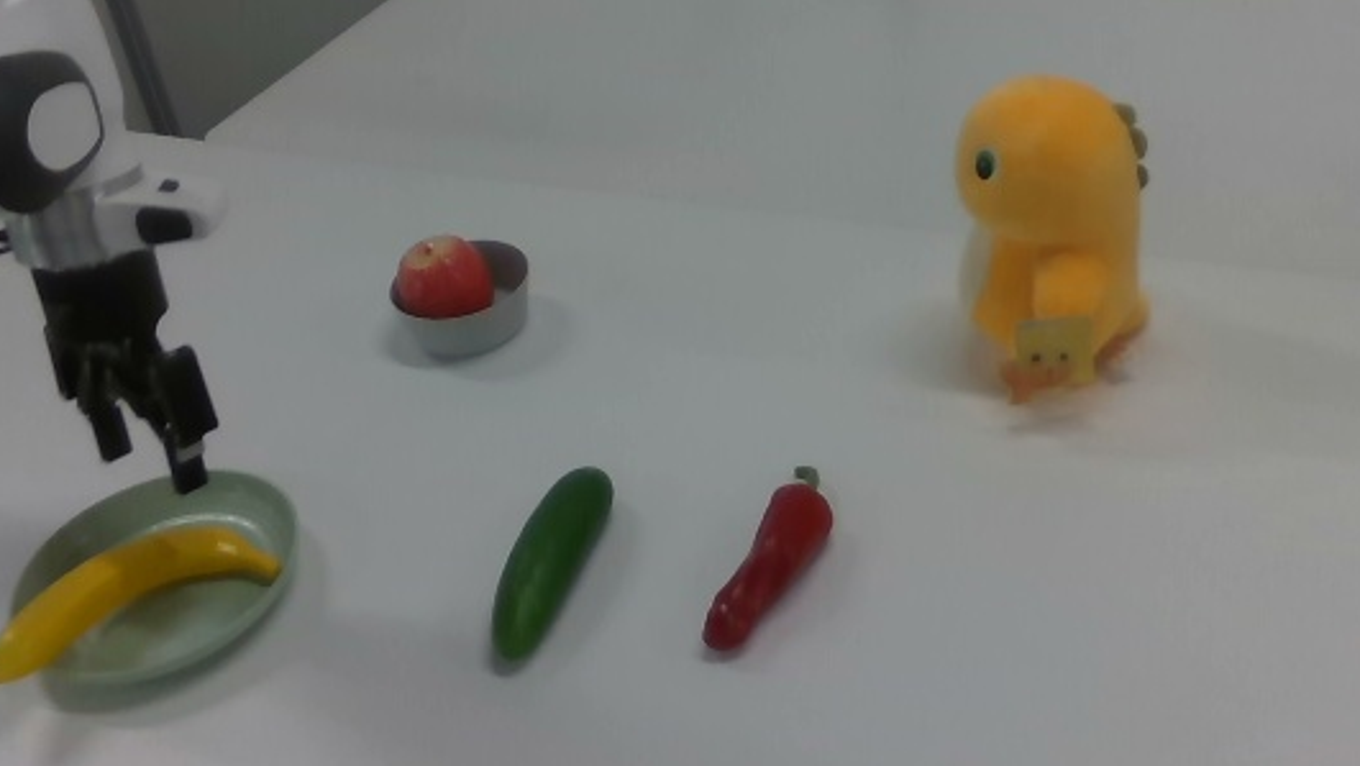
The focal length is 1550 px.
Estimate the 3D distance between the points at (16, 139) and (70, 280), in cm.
14.8
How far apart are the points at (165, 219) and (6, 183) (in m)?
0.13
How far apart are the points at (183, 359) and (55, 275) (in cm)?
9.6
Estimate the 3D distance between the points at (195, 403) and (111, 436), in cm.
11.9
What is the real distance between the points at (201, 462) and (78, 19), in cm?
29.4
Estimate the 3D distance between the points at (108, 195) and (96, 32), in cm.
9.9
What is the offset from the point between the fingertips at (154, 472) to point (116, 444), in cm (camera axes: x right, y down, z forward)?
-3.4, -1.7, 2.3
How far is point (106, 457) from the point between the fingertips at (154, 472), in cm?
4.5
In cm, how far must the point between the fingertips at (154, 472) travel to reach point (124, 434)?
4.6
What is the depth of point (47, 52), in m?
0.89
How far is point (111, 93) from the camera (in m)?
0.95
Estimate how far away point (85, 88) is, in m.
0.90
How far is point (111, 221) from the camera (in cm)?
95.3
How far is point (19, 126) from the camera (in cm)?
84.4
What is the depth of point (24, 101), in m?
0.85
